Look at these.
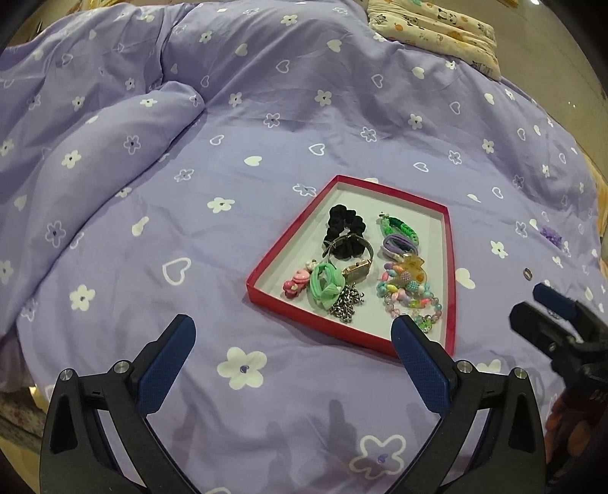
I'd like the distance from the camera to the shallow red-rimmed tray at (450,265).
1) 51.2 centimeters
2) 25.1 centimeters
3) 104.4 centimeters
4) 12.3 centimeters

2) 25.1 centimeters

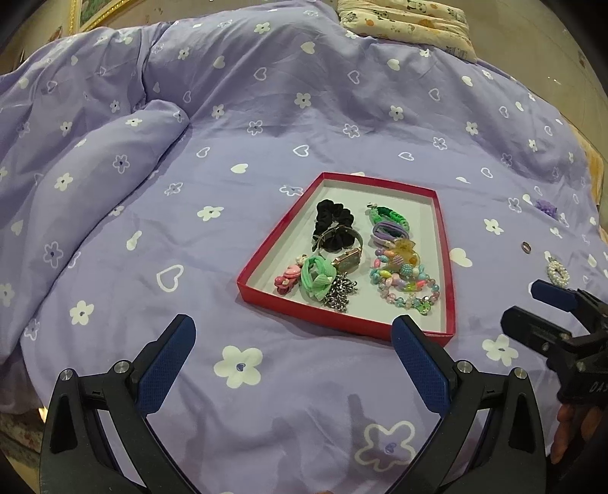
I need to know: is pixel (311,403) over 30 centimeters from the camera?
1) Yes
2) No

2) No

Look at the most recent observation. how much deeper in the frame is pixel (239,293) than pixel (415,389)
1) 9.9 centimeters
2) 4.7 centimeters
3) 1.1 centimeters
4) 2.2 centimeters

1) 9.9 centimeters

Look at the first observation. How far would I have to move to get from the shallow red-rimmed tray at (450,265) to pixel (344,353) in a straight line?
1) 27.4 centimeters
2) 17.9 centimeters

2) 17.9 centimeters

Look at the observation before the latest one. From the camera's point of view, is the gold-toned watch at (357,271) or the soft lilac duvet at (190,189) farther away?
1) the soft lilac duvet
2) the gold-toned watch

1) the soft lilac duvet

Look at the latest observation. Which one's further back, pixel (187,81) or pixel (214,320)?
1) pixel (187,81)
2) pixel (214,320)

1) pixel (187,81)

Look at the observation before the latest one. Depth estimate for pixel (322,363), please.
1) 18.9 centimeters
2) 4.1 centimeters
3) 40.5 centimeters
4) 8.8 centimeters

1) 18.9 centimeters

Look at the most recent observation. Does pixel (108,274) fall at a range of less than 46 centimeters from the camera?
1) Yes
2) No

1) Yes

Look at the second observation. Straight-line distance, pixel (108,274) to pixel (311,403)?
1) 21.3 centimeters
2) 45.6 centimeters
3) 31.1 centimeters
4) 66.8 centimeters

3) 31.1 centimeters

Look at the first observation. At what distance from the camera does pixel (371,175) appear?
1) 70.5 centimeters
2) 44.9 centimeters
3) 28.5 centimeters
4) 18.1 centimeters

2) 44.9 centimeters

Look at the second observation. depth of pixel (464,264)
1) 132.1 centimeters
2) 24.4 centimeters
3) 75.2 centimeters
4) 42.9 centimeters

2) 24.4 centimeters

